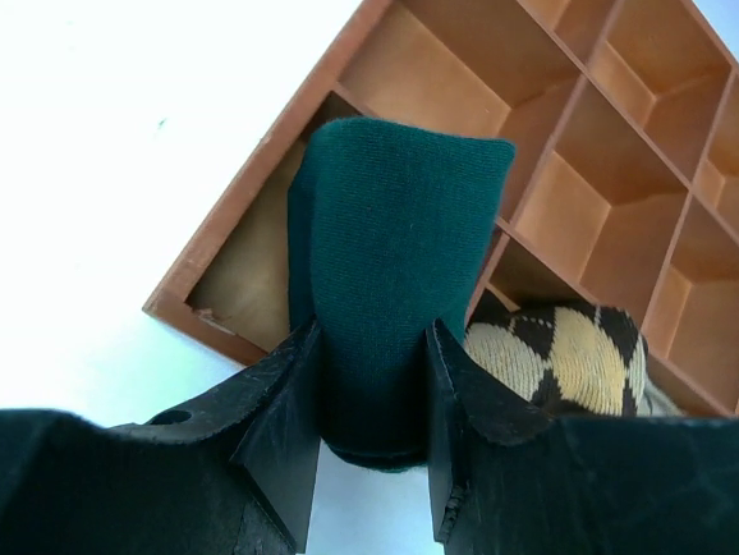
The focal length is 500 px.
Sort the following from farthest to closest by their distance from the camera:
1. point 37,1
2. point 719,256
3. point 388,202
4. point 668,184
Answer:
point 719,256 → point 668,184 → point 37,1 → point 388,202

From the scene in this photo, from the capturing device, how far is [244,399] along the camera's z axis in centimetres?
8.6

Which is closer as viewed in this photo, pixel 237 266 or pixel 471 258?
pixel 471 258

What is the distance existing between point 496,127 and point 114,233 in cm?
17.4

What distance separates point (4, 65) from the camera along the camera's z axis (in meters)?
0.16

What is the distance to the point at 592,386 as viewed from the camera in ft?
0.57

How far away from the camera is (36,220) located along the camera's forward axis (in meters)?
0.16

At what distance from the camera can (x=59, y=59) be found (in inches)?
6.61

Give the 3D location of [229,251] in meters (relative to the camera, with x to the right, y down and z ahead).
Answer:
(-0.051, -0.010, 0.187)

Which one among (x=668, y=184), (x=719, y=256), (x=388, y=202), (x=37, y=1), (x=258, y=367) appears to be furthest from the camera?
(x=719, y=256)

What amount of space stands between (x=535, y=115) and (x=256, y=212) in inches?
5.10

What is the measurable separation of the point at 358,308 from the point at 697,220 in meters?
0.22

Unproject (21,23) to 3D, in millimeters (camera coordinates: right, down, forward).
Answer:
(-112, -82, 164)

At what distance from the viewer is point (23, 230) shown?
162mm

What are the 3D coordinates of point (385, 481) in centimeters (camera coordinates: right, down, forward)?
(0.7, 8.5, 21.2)

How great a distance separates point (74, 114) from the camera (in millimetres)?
169

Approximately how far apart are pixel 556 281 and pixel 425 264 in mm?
95

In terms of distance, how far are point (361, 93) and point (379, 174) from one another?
10.4cm

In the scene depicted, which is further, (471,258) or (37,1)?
(37,1)

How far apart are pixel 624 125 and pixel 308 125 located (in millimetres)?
147

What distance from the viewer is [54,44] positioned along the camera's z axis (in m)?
0.17

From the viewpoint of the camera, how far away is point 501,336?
0.578ft

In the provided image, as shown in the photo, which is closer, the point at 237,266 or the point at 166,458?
the point at 166,458
